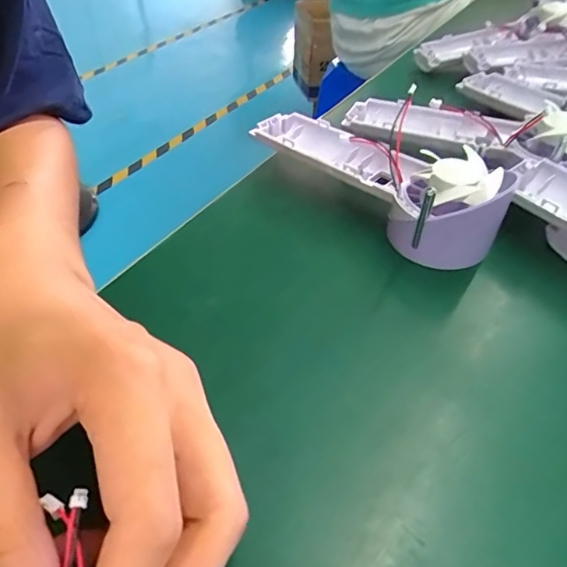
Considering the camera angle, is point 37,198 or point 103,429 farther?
point 37,198

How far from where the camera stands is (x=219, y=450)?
0.518 feet

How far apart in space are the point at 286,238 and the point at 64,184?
0.154m

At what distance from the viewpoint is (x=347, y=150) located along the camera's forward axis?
1.057ft

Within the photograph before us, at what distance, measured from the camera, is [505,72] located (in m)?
0.413

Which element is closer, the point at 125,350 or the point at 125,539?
the point at 125,539

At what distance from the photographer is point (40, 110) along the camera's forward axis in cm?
31.9

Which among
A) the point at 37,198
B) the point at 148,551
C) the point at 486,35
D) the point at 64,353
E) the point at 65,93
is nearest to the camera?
the point at 148,551

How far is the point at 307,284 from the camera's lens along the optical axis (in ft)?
1.158

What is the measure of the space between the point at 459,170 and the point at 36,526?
251 mm

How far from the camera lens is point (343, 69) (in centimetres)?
110.9

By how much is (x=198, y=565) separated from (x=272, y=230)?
25.5cm

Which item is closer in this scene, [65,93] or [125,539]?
[125,539]

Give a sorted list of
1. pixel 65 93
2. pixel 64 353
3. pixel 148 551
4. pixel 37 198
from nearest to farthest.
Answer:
pixel 148 551 < pixel 64 353 < pixel 37 198 < pixel 65 93

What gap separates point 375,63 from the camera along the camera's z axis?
1.050m

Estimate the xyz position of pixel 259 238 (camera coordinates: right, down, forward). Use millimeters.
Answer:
(-19, -35, 377)

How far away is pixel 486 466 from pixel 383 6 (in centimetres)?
88.1

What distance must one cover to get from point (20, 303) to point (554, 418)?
0.327 m

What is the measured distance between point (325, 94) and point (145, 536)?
3.833 feet

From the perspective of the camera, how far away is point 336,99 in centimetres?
110.4

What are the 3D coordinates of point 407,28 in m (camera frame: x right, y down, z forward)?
(0.247, -0.508, 0.962)

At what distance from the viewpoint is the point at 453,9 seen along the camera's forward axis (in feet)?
2.909

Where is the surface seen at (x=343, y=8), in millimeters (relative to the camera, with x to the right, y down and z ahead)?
(120, -556, 977)
